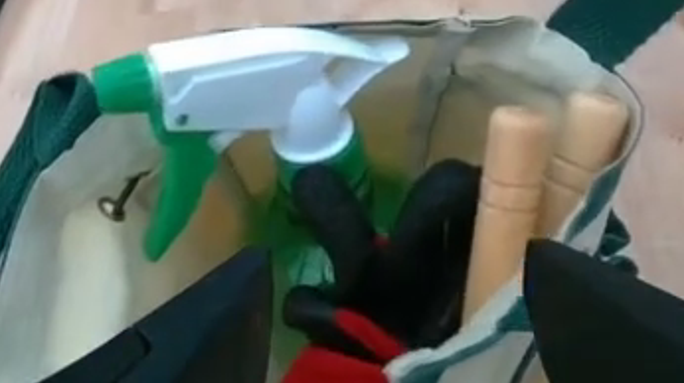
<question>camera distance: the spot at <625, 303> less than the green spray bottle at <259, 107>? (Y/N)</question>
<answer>Y</answer>
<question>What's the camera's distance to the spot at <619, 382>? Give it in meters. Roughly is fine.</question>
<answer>0.08 m.</answer>
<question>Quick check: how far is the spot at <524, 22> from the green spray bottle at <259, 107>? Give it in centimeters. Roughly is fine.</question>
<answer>I'd say 8 cm.</answer>
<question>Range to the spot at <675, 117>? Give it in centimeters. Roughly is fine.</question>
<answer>Roughly 33 cm.</answer>
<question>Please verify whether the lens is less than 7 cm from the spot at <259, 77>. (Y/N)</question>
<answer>N</answer>
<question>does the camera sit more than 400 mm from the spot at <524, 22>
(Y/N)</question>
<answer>N</answer>
